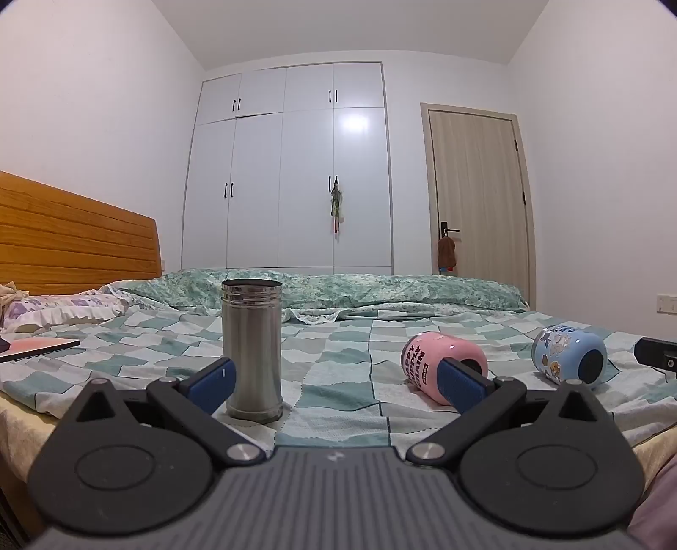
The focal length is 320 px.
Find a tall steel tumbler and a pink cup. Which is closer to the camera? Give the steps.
Tall steel tumbler: at (250, 302), depth ≈ 28.4 cm
Pink cup: at (424, 352), depth ≈ 36.2 cm
Depths: 28.4 < 36.2
Closer: tall steel tumbler
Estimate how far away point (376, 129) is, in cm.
230.8
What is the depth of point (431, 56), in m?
2.276
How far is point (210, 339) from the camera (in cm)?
74.3
